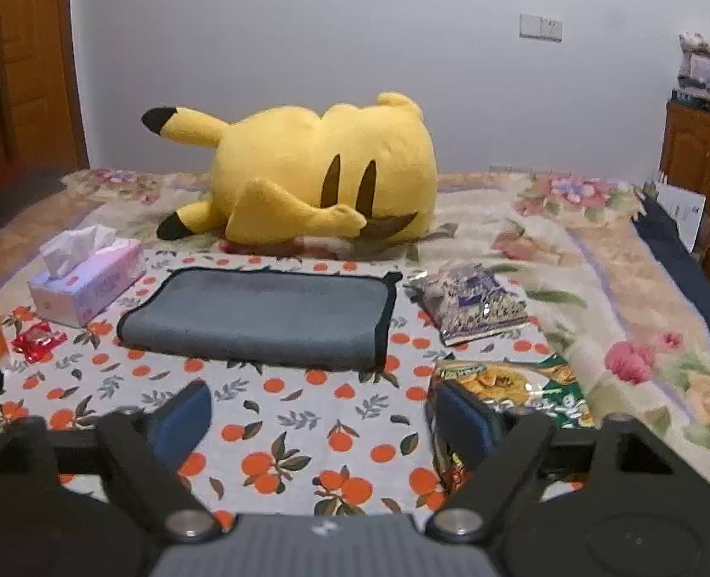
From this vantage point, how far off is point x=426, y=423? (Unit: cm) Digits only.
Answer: 38.8
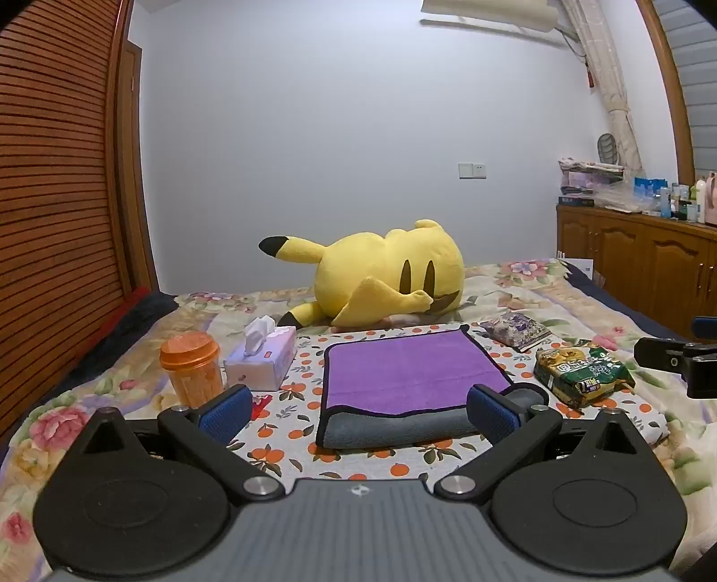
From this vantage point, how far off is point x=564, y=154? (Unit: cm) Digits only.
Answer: 171.5
